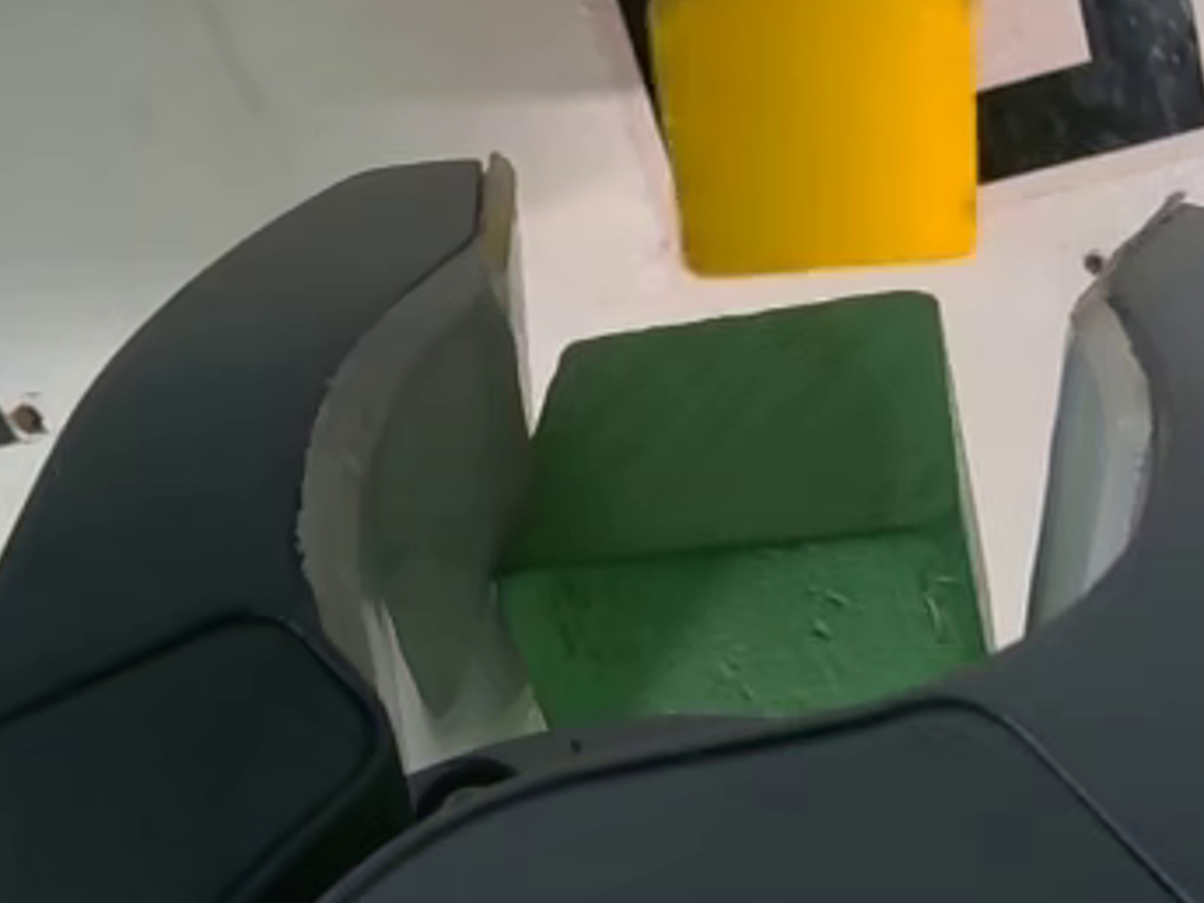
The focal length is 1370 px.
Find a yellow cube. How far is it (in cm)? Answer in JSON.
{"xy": [813, 47], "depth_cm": 17.9}
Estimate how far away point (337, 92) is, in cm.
27.6
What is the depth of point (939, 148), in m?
0.18
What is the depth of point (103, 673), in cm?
7.2
